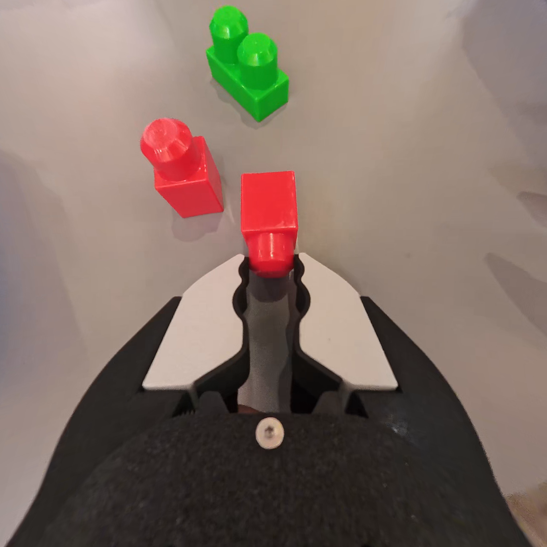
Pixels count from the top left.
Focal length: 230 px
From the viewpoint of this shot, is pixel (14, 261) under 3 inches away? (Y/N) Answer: N
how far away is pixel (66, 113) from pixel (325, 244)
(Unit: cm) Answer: 24.2 centimeters
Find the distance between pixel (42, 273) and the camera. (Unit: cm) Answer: 16.5 centimeters
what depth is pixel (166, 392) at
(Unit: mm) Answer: 61 millimeters
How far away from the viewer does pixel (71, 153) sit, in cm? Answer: 18.5 centimeters
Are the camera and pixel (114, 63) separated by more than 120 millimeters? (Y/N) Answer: Y
